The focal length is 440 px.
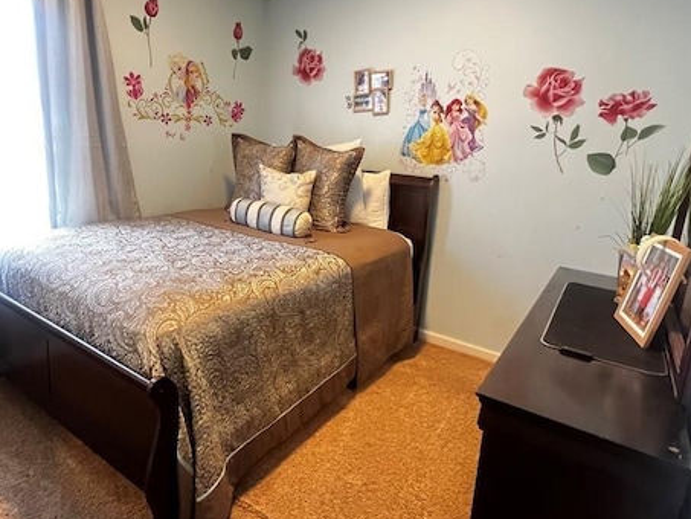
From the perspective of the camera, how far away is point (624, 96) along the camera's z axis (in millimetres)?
2151

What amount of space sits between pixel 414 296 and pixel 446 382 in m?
0.53

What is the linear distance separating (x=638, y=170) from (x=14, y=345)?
9.45ft

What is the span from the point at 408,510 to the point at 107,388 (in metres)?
1.11

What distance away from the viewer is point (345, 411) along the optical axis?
7.05 ft

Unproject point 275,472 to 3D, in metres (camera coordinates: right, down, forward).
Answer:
(-0.28, 0.82, 1.74)

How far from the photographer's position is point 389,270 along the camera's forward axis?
93.3 inches

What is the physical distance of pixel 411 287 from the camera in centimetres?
261

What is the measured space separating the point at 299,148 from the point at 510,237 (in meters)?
1.31

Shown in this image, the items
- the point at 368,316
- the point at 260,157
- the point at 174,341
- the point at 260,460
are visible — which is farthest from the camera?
the point at 260,157

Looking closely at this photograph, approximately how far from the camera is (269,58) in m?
3.23

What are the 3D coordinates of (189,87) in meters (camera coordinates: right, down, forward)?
(-1.04, -1.14, 2.78)

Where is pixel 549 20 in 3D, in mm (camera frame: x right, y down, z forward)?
(1002, -1190, 2230)

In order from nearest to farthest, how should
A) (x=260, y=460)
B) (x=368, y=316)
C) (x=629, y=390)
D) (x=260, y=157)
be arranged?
(x=629, y=390), (x=260, y=460), (x=368, y=316), (x=260, y=157)

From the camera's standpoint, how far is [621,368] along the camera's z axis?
1.16 metres

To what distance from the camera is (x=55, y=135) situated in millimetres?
2110

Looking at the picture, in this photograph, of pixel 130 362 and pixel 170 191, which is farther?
pixel 170 191

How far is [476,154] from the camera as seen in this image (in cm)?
254

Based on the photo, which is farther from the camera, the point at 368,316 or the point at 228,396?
the point at 368,316

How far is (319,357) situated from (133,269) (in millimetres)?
836

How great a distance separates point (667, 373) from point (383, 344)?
55.5 inches

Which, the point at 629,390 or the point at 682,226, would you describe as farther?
the point at 682,226

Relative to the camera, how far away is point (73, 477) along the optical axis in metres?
1.61
